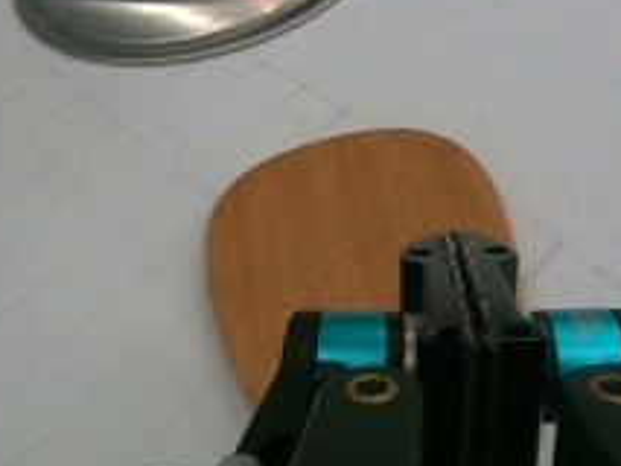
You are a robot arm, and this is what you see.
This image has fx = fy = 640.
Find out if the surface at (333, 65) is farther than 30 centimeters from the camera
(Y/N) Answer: N
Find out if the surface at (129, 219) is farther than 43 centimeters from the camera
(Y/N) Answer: N
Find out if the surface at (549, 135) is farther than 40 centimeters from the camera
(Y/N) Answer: N
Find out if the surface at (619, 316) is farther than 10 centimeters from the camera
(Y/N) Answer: N
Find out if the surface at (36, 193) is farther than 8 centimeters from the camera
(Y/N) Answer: Y
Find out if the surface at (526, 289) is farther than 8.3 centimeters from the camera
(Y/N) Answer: Y
